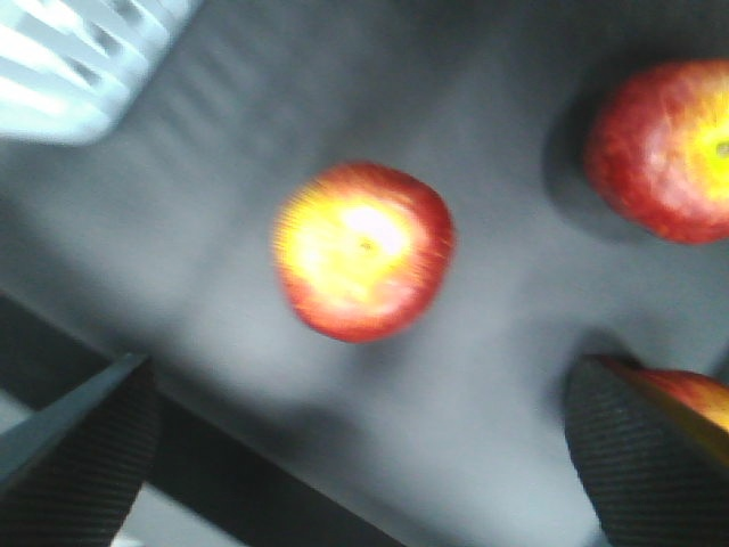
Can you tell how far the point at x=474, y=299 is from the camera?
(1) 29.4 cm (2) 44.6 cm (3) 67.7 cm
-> 1
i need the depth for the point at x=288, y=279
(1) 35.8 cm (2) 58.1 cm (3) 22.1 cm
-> 3
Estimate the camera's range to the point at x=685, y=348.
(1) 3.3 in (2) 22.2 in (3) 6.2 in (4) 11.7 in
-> 4
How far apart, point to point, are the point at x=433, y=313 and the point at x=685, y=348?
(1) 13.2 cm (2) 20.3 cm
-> 1
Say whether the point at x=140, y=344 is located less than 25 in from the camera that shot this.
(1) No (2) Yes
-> 2
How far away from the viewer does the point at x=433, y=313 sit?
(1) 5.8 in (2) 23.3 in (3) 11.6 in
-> 3
